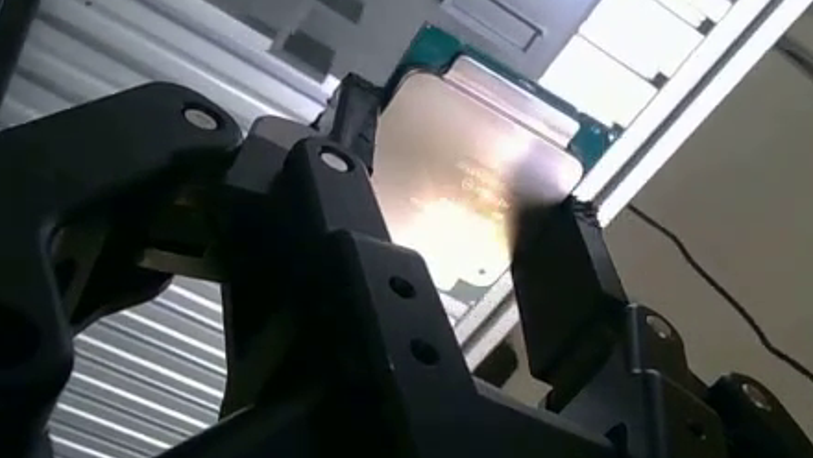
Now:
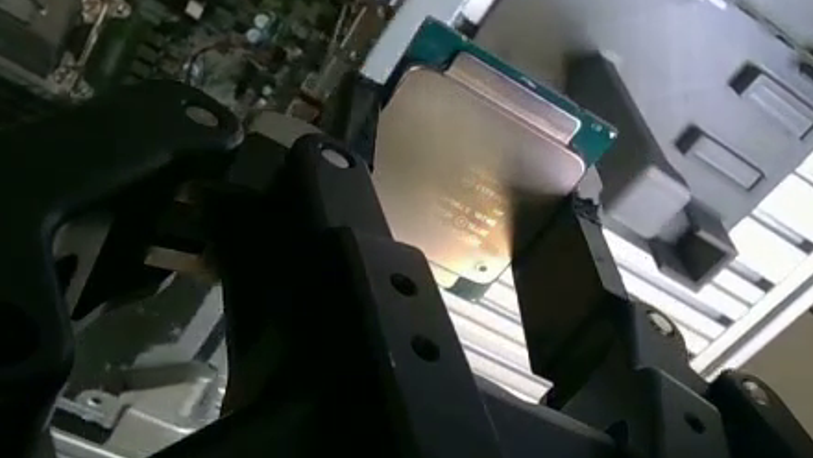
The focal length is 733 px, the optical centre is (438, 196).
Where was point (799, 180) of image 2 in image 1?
[589, 45]
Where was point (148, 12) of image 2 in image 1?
out of view
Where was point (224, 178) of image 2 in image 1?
on the gripper
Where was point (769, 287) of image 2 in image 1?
hidden
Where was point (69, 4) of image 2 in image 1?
out of view
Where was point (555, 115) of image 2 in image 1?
moved
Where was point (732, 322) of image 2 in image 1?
hidden
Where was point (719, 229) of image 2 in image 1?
hidden
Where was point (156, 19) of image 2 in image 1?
out of view
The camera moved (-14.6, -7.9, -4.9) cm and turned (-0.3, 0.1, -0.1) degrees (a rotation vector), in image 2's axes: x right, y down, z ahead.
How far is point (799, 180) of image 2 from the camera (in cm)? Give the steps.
Match in image 1: (589, 45)
Lens distortion: small
Corrected for the turn = (589, 45) rotated by (0.3, -0.1, 0.1) degrees = (588, 41)
Disparity in x = 588 - 799 = -211 px
Pixels from centre = 588 - 438 = 150 px
Depth = (focal length * move right - pixels from centre * move ahead) / disparity = (733 * (-14.6) - 150 * (-4.9)) / (-211) = (-10701.8 - (-735)) / (-211) = -9966.8 / (-211) = 47.2 cm
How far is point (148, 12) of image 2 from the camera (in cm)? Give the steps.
Match in image 1: out of view, so can't triangulate
Depth by eye: about 38.3 cm
